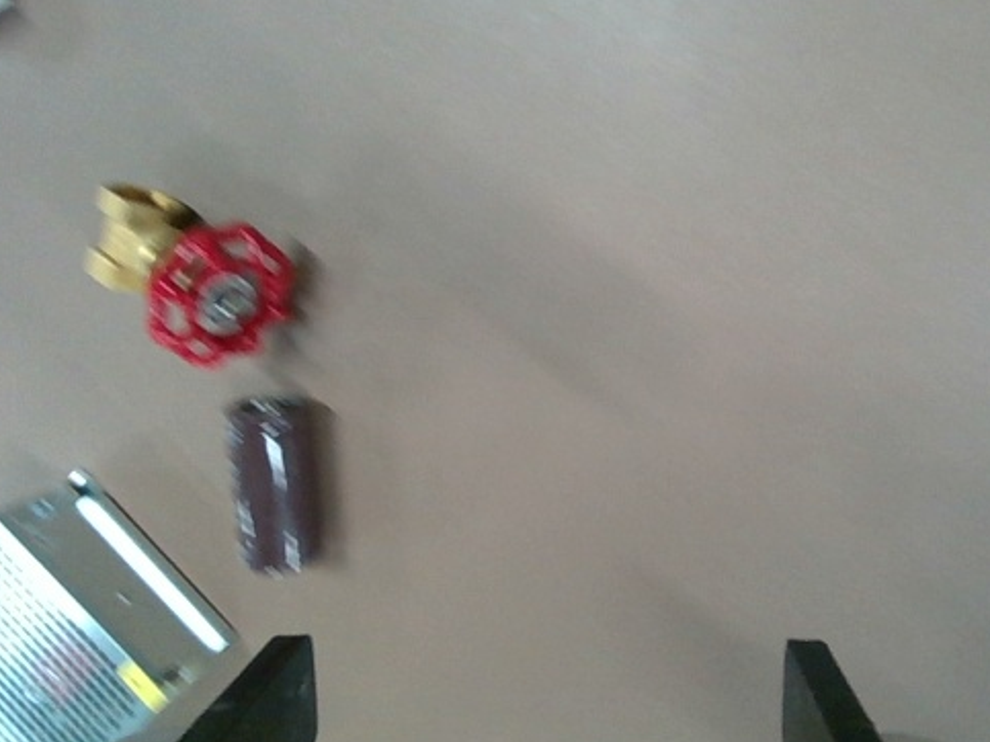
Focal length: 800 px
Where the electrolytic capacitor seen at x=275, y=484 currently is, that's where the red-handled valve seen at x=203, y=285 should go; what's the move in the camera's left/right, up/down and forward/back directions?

Right: 0.8 centimeters, then down: 6.9 centimeters, then forward: 3.7 centimeters

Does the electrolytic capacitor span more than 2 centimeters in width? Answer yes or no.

Yes

